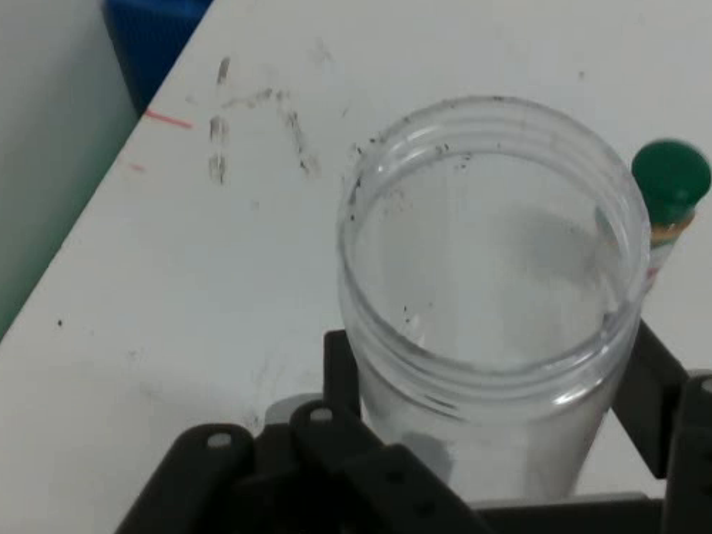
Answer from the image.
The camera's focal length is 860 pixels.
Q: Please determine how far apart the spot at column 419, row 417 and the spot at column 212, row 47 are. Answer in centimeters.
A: 44.8
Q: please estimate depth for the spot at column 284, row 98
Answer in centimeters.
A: 54.2
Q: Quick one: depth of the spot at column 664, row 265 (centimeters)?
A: 48.5
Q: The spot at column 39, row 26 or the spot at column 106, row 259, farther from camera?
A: spot at column 39, row 26
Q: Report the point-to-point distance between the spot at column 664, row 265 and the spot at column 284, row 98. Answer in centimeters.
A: 24.8
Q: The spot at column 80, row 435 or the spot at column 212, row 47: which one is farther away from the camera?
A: spot at column 212, row 47
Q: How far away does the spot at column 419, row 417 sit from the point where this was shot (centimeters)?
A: 16.3
